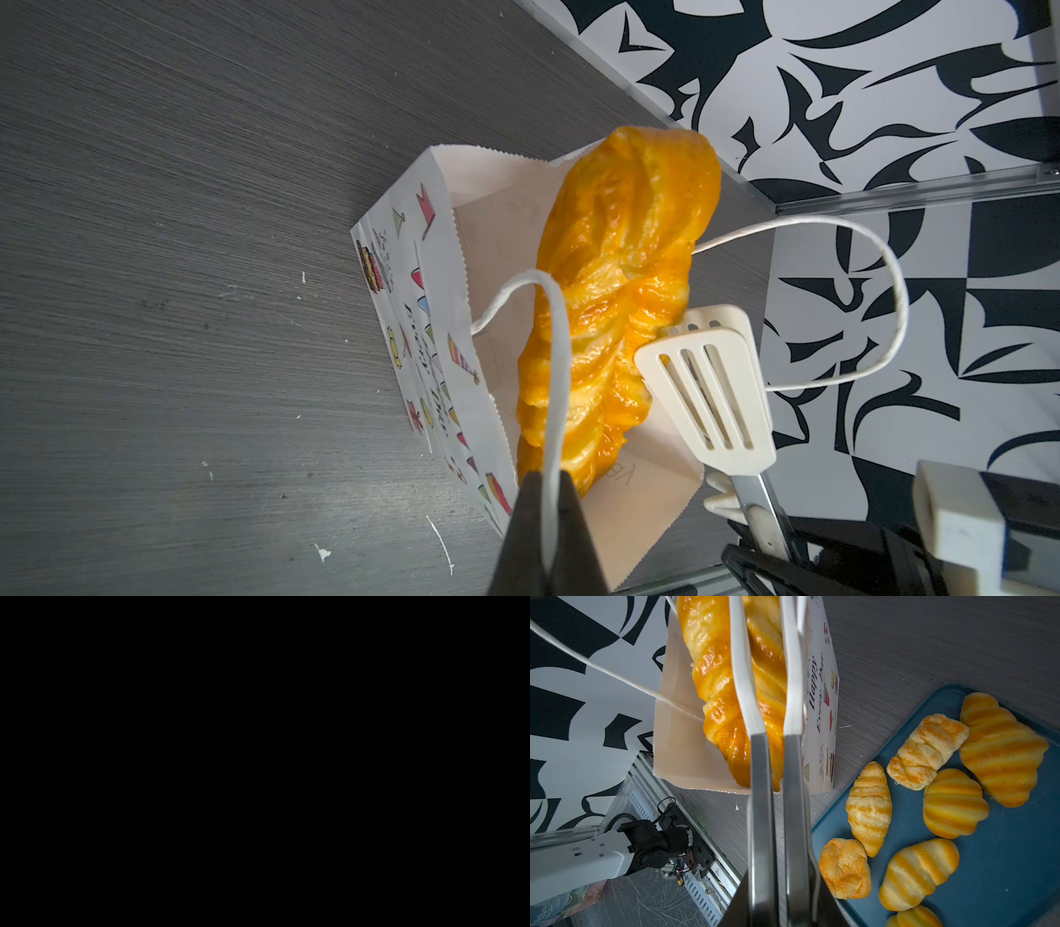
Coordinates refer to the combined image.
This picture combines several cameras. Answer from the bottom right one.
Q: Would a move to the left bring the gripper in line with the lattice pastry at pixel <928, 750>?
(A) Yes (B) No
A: (B) No
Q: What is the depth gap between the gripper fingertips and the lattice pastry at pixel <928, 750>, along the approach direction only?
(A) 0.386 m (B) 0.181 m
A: (B) 0.181 m
